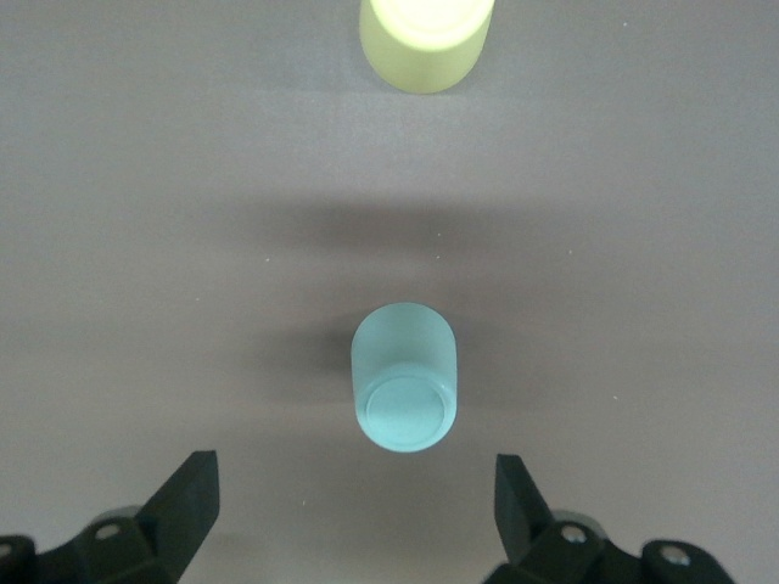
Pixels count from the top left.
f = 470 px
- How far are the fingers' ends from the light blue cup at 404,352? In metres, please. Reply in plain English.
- The fingertips are 0.110 m from the light blue cup at 404,352.
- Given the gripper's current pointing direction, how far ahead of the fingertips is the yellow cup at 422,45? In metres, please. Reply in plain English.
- Around 0.065 m to go.
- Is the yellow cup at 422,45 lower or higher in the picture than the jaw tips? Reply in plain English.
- The yellow cup at 422,45 is higher in the picture.
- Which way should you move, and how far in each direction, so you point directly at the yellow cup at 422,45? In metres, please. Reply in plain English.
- It needs 0.025 m right and 0.165 m up.
